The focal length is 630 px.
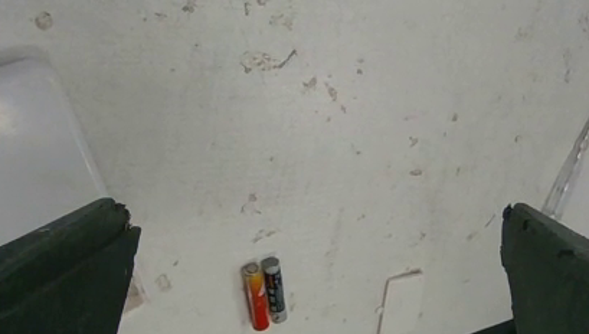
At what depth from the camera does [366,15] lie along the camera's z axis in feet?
1.098

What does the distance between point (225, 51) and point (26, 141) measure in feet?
0.319

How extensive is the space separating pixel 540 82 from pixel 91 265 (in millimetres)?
397

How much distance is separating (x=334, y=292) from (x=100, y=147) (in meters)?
0.190

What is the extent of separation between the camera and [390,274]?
0.432 meters

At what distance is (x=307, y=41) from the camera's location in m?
0.320

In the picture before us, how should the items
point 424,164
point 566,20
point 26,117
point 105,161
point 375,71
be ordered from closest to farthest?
point 26,117 < point 105,161 < point 375,71 < point 424,164 < point 566,20

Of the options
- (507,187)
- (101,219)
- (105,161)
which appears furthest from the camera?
(507,187)

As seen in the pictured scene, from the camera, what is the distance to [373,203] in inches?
15.54

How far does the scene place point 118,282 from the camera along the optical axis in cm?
14.3

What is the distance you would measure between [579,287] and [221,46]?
0.740ft

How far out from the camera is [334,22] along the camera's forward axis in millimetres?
324

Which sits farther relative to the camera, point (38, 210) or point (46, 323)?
point (38, 210)

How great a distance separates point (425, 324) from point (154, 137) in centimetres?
28.1

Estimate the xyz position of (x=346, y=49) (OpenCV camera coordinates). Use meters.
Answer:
(0.029, -0.064, 0.336)

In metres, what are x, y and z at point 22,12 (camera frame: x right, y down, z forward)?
(-0.104, -0.060, 0.243)

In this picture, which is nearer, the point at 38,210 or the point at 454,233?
the point at 38,210

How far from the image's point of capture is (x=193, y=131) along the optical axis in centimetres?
30.4

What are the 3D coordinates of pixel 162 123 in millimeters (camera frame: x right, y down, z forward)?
(-61, -21, 293)

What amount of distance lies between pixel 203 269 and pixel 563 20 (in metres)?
0.306

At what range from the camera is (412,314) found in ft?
1.509

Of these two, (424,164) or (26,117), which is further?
(424,164)

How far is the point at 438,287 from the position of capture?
470 mm
